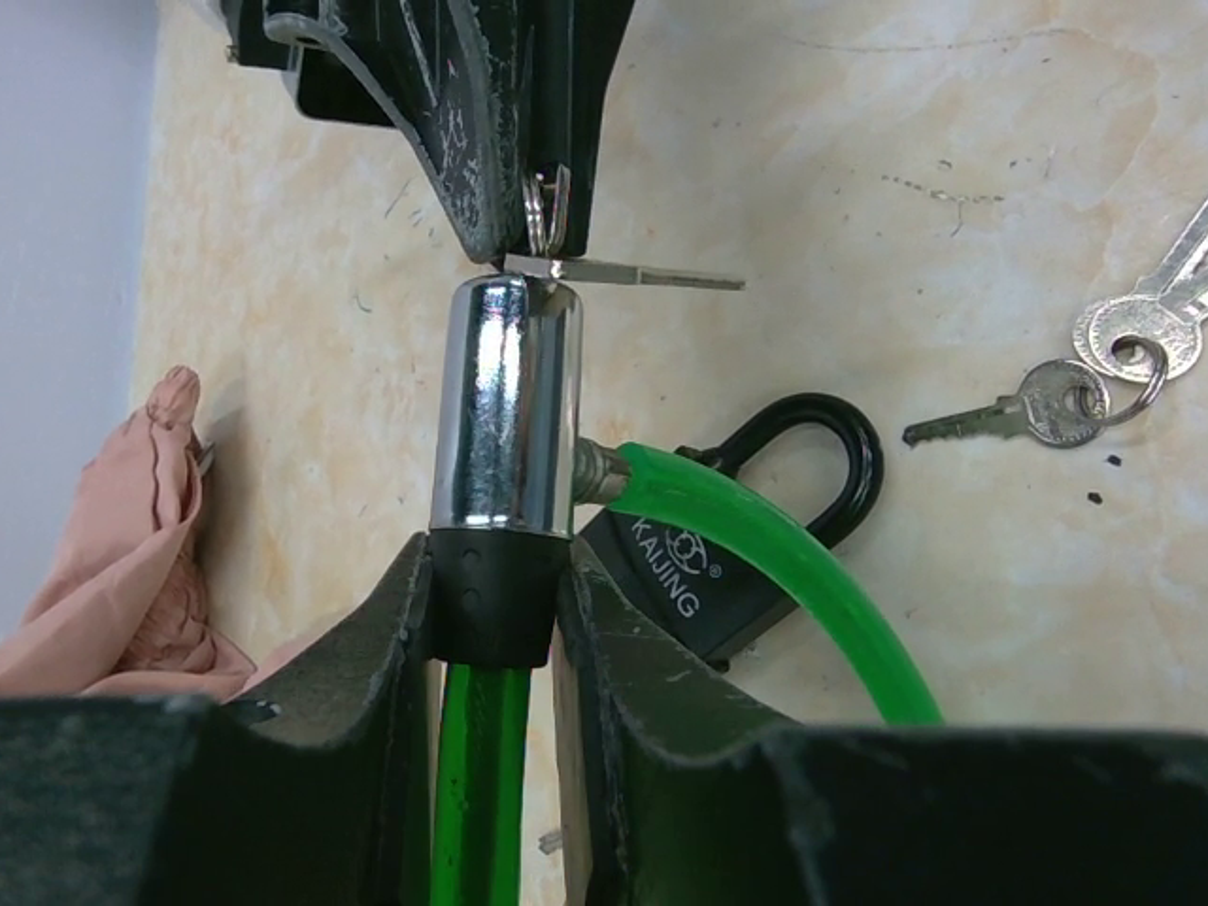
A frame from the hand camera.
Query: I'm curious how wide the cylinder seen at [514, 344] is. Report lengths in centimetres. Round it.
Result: 2 cm or so.
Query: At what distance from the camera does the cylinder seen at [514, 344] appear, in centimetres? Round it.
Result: 12 cm.
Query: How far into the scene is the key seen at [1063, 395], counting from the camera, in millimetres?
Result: That's 181 mm.
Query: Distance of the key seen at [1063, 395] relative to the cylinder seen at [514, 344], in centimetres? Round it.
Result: About 14 cm apart.
